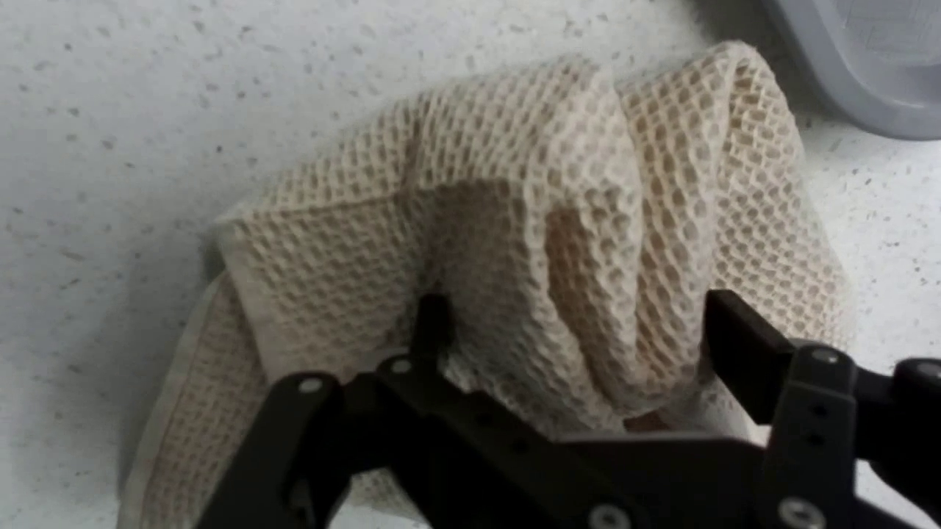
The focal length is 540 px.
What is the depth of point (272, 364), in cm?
15.8
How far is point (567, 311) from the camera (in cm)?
13.3
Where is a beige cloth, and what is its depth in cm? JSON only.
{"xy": [553, 193], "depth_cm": 12.1}
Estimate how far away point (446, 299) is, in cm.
14.9
